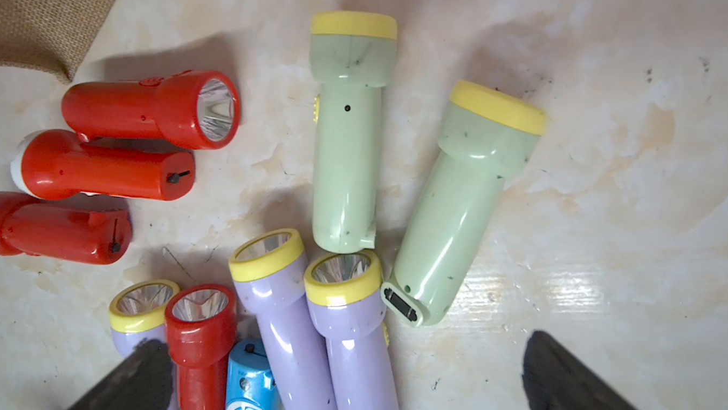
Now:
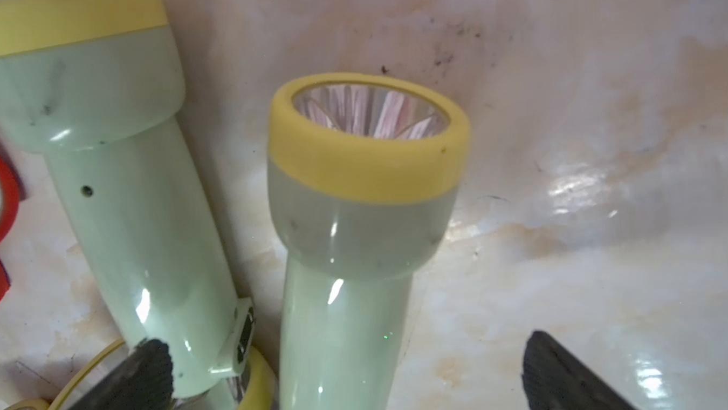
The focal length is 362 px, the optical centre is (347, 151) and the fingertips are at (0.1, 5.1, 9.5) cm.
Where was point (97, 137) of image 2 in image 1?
[366, 82]
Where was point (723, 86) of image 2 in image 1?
[668, 130]
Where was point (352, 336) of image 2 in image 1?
[474, 210]
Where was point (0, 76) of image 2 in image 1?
[345, 43]
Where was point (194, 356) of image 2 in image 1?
[356, 226]
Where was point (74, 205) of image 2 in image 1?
[333, 115]
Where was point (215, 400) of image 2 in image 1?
[352, 264]
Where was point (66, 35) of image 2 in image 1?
[374, 33]
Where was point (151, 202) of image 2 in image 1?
[369, 126]
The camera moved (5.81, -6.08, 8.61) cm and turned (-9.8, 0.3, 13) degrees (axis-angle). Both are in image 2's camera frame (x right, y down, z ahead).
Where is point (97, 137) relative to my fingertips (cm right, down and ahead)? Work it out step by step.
Match in image 1: (366, 82)
Lens distortion: small
Corrected for the turn = (366, 82) rotated by (9.8, -0.3, -13) degrees = (341, 13)
Disparity in x = 341 − 97 = 244 px
Pixels from centre = 341 − 347 = -6 px
Depth = (focal length × move right − pixels from centre × move ahead) / disparity = (362 × 5.81 − (-6) × 8.61) / 244 = (2103.22 − (-51.66)) / 244 = 2154.88 / 244 = 8.8 cm
Right of the camera = (x − centre x) × depth / focal length = (97 − 347) × 8.8 / 362 = -6.1 cm
Down from the camera = (y − centre y) × depth / focal length = (137 − 151) × 8.8 / 362 = -0.3 cm
From the fingertips = (right, down, depth) − fingertips = (-6.1, -0.3, 8.8) − (0.1, 5.1, 9.5) = (-6.2, -5.4, -0.7) cm
Between the fingers? no
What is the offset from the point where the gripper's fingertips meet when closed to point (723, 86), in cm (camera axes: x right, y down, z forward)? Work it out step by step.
Match in image 1: (668, 130)
Lens distortion: small
Corrected for the turn = (668, 130) rotated by (9.8, -0.3, -13) degrees = (658, -8)
Disparity in y = -8 − 86 = -94 px
Pixels from centre = -8 − 151 = -159 px
Depth = (focal length × move down − pixels from centre × move ahead) / disparity = (362 × (-6.08) − (-159) × 8.61) / (-94) = (-2200.96 − (-1368.99)) / (-94) = -831.97 / (-94) = 8.9 cm
Right of the camera = (x − centre x) × depth / focal length = (723 − 347) × 8.9 / 362 = 9.2 cm
Down from the camera = (y − centre y) × depth / focal length = (86 − 151) × 8.9 / 362 = -1.6 cm
From the fingertips = (right, down, depth) − fingertips = (9.2, -1.6, 8.9) − (0.1, 5.1, 9.5) = (9.1, -6.7, -0.6) cm
Between the fingers? no
